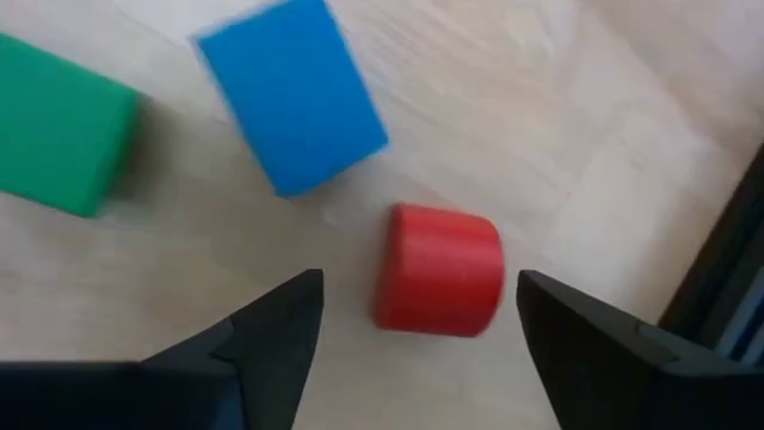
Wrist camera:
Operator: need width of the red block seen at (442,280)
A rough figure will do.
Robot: I'd put it at 33 mm.
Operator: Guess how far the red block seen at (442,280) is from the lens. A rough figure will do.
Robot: Roughly 103 mm from the viewpoint.
